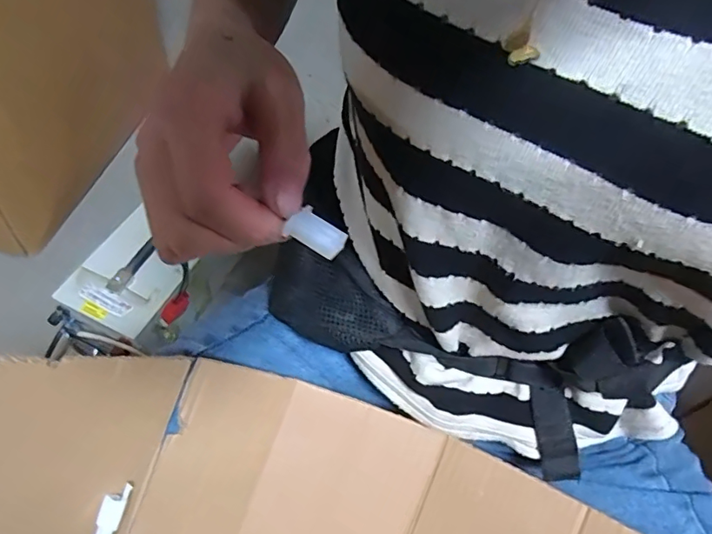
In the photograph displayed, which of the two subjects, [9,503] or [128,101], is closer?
[9,503]

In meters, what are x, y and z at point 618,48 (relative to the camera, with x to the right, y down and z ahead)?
(0.087, -0.073, 0.177)

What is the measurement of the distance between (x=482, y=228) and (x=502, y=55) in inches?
3.07

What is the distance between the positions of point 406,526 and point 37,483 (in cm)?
26.1

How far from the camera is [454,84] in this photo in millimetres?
197

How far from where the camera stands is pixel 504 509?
382 millimetres

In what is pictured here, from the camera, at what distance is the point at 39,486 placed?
28.1cm

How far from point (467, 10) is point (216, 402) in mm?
289

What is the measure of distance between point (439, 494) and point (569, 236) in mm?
264

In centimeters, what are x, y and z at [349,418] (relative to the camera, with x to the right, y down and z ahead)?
(-0.6, 11.7, 39.9)

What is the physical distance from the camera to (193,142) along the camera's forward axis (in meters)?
0.168

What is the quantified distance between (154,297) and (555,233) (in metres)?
0.640

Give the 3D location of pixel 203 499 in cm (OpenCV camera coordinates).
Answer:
(-11.2, 17.0, 37.0)

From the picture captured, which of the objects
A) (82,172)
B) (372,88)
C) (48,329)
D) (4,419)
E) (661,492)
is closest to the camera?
(372,88)

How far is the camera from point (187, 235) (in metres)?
0.178

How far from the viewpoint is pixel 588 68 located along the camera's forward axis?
0.598 ft

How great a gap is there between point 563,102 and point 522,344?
159 mm

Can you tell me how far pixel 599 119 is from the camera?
7.23 inches

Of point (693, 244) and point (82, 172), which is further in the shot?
point (82, 172)

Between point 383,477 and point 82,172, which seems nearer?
point 383,477

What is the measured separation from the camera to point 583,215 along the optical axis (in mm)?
200

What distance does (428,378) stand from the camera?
0.352m

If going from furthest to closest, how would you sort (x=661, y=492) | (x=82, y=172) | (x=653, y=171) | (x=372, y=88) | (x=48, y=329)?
1. (x=48, y=329)
2. (x=82, y=172)
3. (x=661, y=492)
4. (x=372, y=88)
5. (x=653, y=171)
